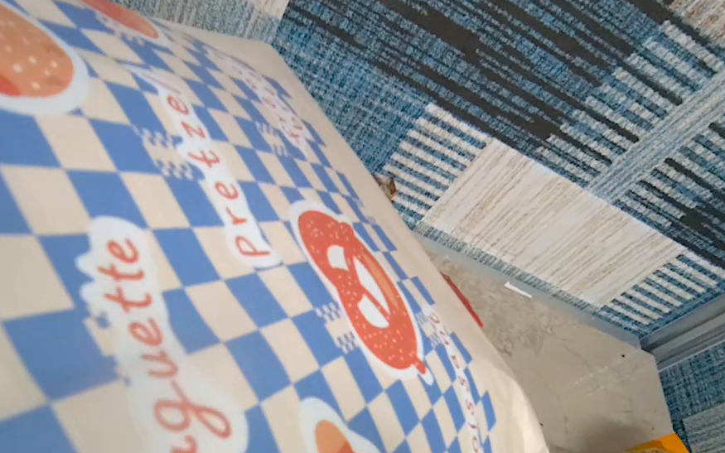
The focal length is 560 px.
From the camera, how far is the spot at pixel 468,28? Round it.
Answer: The camera depth at the spot at pixel 468,28 is 48cm.
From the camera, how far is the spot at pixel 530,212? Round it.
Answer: The camera depth at the spot at pixel 530,212 is 60cm.
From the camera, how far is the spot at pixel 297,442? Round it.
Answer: The camera depth at the spot at pixel 297,442 is 14cm.
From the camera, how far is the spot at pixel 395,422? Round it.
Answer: The camera depth at the spot at pixel 395,422 is 17cm.
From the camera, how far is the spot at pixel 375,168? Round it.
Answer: The camera depth at the spot at pixel 375,168 is 56cm.
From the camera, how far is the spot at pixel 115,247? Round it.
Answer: The camera depth at the spot at pixel 115,247 is 13cm.
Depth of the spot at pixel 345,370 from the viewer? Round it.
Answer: Looking through the camera, the spot at pixel 345,370 is about 17cm away.
